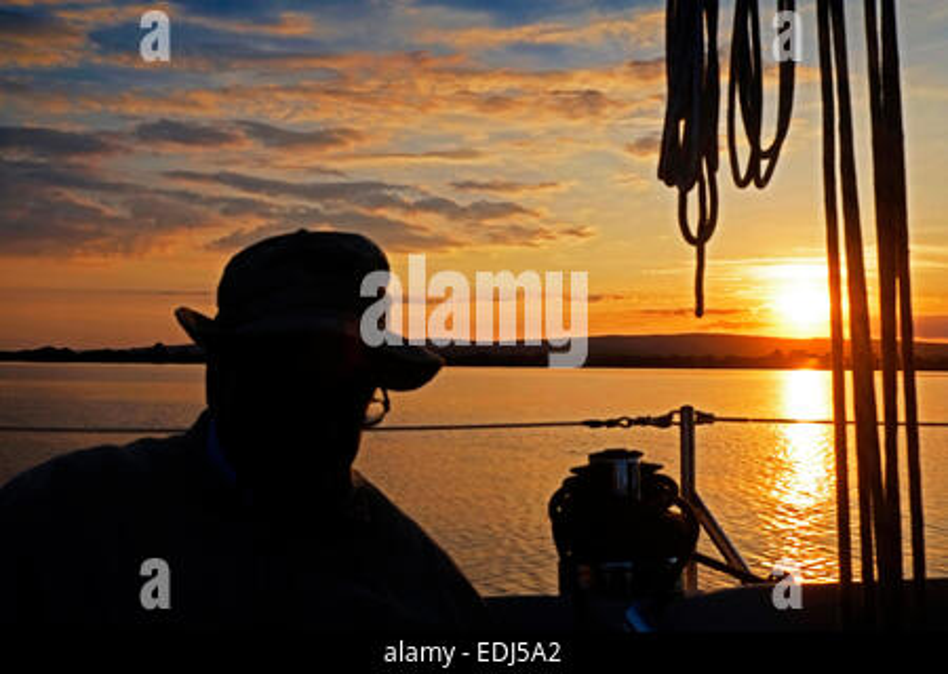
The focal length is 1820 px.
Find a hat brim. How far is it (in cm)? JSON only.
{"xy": [382, 359], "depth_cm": 207.0}
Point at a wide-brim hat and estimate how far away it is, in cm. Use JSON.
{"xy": [308, 302], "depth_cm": 203.2}
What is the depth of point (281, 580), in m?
2.032
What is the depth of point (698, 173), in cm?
231.4
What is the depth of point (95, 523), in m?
1.964
